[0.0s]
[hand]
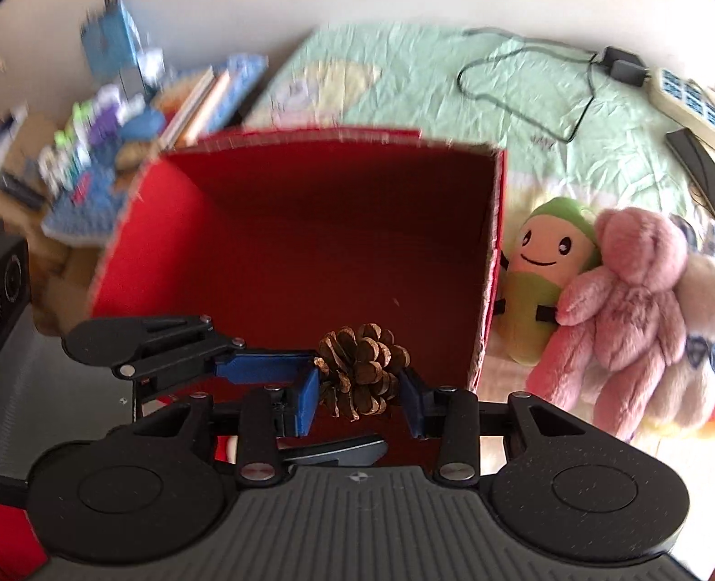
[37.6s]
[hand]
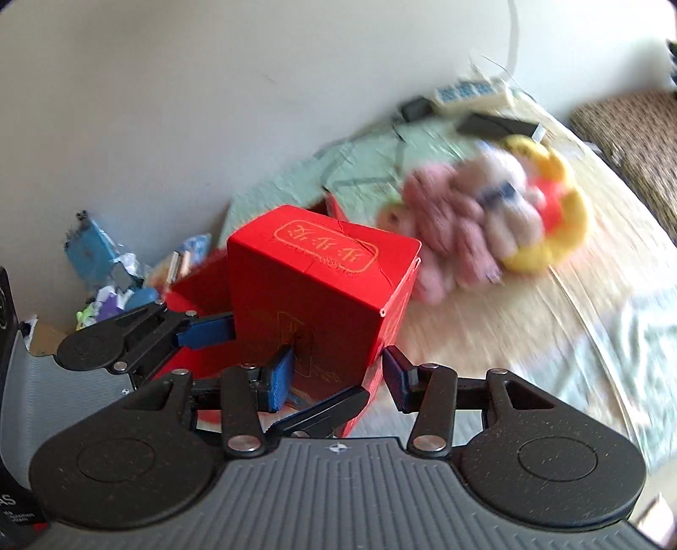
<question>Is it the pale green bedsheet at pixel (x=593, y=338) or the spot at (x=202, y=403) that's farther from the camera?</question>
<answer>The pale green bedsheet at pixel (x=593, y=338).</answer>
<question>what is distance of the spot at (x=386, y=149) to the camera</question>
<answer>I'd say 59.5 cm.</answer>
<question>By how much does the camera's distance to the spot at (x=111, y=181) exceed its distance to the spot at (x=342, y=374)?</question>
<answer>Around 57.3 cm deeper.</answer>
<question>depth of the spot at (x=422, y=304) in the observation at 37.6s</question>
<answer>About 36.9 cm from the camera.</answer>
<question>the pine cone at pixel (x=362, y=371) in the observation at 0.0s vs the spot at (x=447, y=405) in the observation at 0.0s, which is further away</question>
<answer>The more distant is the pine cone at pixel (x=362, y=371) in the observation at 0.0s.</answer>
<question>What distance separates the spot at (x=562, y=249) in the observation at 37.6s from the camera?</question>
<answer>Looks like 27.1 cm.</answer>
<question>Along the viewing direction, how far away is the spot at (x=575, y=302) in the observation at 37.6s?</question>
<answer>27.3 cm.</answer>
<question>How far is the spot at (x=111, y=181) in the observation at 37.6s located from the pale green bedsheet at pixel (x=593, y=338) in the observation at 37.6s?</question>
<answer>I'd say 106.6 cm.</answer>
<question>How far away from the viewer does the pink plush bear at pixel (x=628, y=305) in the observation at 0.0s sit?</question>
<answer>Maybe 18.6 cm.</answer>
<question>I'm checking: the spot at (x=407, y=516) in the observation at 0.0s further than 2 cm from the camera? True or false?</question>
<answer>True.</answer>
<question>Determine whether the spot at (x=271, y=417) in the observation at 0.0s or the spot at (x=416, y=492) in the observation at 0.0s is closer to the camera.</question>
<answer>The spot at (x=416, y=492) in the observation at 0.0s is in front.</answer>
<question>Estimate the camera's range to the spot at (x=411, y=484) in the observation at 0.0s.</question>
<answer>Its depth is about 5.2 cm.</answer>
